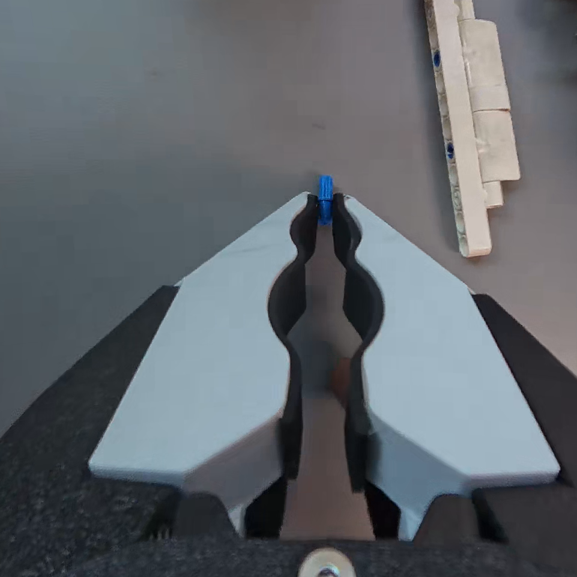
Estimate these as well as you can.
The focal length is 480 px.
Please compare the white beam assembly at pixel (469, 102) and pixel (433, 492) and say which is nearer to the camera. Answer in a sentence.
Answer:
That would be pixel (433, 492).
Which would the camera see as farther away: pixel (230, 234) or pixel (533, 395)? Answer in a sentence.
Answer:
Pixel (230, 234) is deeper.
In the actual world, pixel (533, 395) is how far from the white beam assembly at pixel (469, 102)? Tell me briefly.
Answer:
Roughly 113 mm.
